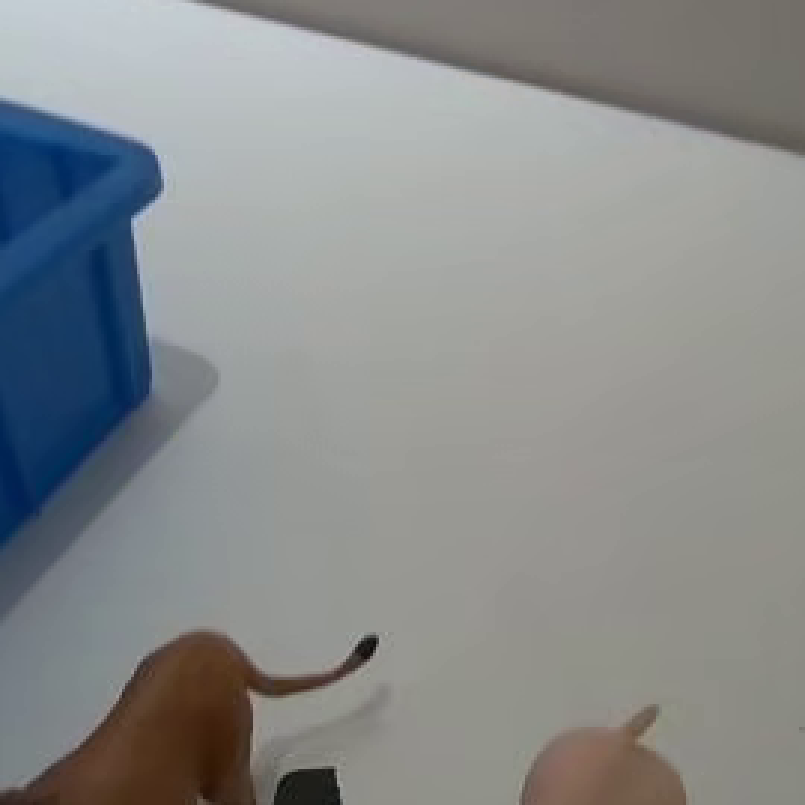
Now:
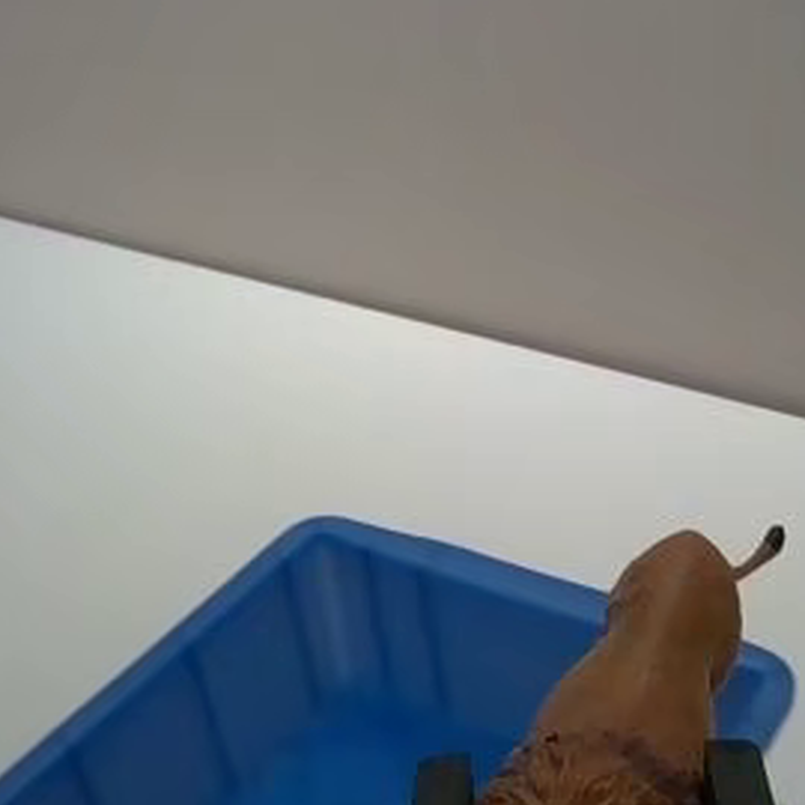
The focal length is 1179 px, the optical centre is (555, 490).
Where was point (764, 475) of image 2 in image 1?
[268, 76]
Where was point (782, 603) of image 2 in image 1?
[255, 184]
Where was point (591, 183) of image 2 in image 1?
out of view
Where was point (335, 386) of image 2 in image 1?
out of view
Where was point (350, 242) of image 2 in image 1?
out of view
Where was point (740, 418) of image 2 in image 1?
[256, 27]
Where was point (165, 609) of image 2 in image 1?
out of view
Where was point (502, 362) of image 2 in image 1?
out of view
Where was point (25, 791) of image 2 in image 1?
out of view
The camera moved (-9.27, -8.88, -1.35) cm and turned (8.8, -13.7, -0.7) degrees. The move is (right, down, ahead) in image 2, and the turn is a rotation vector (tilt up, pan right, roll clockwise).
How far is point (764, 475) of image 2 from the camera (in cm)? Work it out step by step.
In image 1: (268, 76)
Lens distortion: small
With the camera's turn undone = (268, 76) rotated by (-8.8, 13.7, 0.7) degrees = (565, 278)
Shift in x = 565 - 764 = -199 px
Pixels from centre = 565 - 555 = 10 px
Depth = (focal length · move right - pixels from centre · move ahead) / shift = (1179 · (-9.27) - 10 · (-1.35)) / (-199) = (-10929.33 - (-13.5)) / (-199) = -10915.83 / (-199) = 54.9 cm
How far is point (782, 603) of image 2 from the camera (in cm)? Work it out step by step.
In image 1: (255, 184)
Lens distortion: small
With the camera's turn undone = (255, 184) rotated by (-8.8, 13.7, 0.7) degrees = (550, 377)
Shift in x = 550 - 782 = -232 px
Pixels from centre = 550 - 555 = -5 px
Depth = (focal length · move right - pixels from centre · move ahead) / shift = (1179 · (-9.27) - (-5) · (-1.35)) / (-232) = (-10929.33 - 6.75) / (-232) = -10936.08 / (-232) = 47.1 cm
